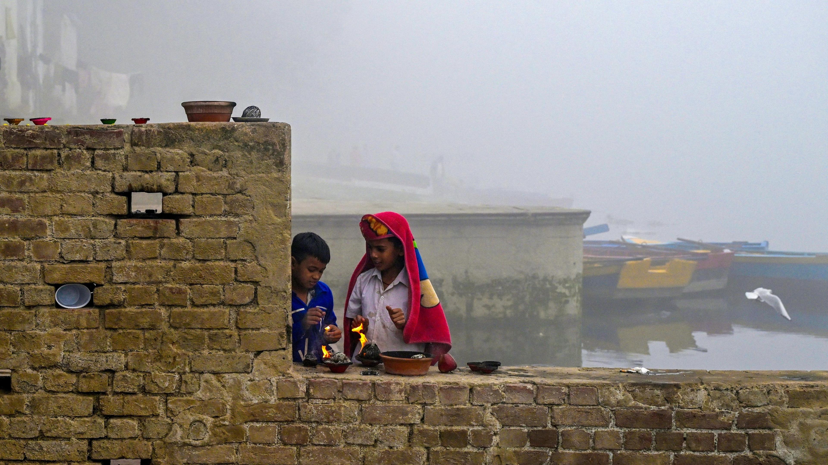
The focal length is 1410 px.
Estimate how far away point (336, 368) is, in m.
6.469
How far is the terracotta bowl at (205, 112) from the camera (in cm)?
627.7
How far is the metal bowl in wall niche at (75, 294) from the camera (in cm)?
614.8
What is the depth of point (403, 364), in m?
6.414
